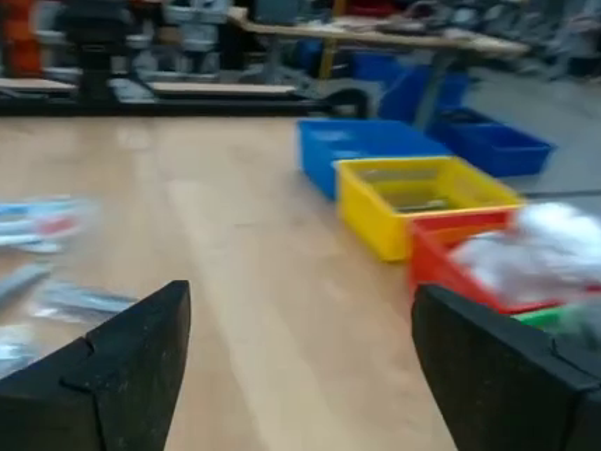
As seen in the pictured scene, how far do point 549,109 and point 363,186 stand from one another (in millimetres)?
5014

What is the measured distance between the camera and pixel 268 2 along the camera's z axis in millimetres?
2082

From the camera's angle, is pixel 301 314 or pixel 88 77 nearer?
pixel 301 314

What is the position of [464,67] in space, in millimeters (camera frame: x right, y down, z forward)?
(1246, -1211, 3590)

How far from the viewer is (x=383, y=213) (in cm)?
41.0

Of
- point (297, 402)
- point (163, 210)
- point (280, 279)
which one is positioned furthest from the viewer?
point (163, 210)

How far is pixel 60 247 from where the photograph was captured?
0.349m

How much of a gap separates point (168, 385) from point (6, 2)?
2.626 meters

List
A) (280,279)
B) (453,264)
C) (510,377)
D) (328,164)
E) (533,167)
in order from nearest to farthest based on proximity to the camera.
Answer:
(510,377)
(453,264)
(280,279)
(328,164)
(533,167)

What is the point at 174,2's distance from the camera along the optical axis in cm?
201.3

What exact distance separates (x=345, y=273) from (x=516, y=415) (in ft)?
1.064

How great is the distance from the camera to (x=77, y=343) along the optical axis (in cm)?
6.9

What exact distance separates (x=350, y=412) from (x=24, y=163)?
0.421 meters

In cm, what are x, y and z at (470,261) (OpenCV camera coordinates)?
(12.3, 2.6, 34.6)

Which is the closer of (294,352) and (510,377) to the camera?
(510,377)

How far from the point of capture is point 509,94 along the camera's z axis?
5005 mm

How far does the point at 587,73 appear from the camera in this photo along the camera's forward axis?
5530mm

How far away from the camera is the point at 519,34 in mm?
5460

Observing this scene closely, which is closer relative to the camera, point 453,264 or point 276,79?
point 453,264

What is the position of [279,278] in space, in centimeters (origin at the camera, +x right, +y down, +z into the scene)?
(-1.8, 4.3, 37.5)

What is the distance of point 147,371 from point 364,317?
29.2 cm

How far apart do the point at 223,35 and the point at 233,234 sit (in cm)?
197.6

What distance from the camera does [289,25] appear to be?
7.154ft
